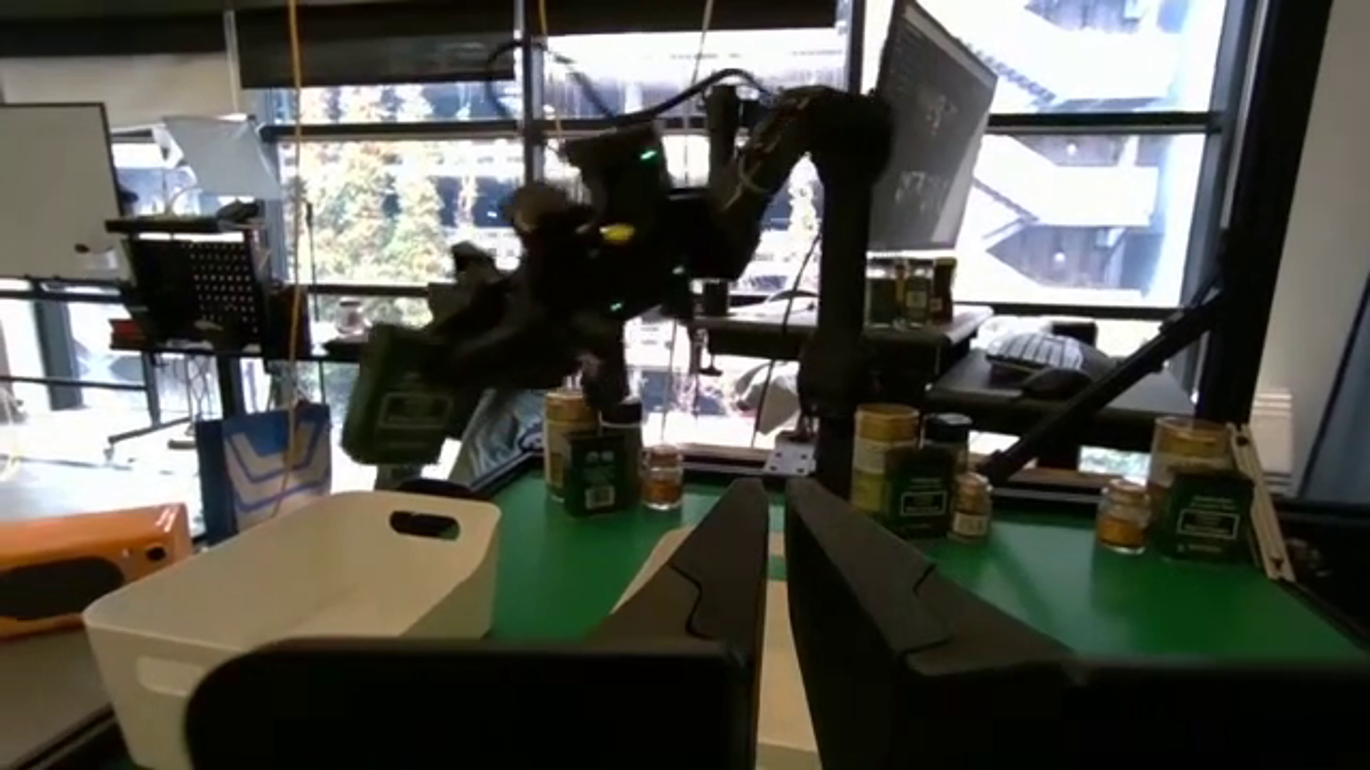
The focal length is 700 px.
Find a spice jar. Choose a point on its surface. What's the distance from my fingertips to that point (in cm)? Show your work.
Where the fingertips would meet: at (755, 513), depth ≈ 11.0 cm
Spice jar: at (1124, 510), depth ≈ 62.1 cm
Forward = object depth - fingertip depth = 62.1 - 11.0 = 51.1 cm
Right of the fingertips ≈ 38.2 cm
Down from the fingertips ≈ 8.7 cm
Total distance = sqrt(forward^2 + right^2 + down^2) = sqrt(51.1^2 + 38.2^2 + 8.7^2) = 64.4 cm
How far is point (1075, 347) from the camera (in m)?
1.279
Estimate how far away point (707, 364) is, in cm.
131.1
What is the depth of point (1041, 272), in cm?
300.9
